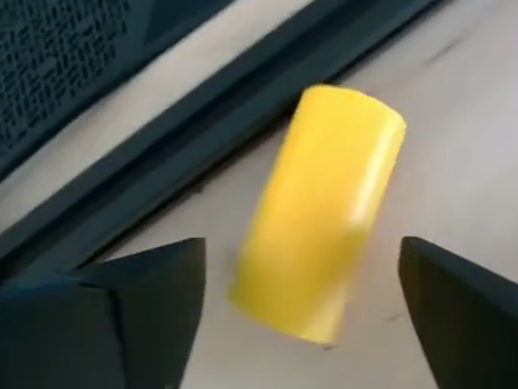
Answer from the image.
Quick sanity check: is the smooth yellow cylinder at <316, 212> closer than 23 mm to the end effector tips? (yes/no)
yes
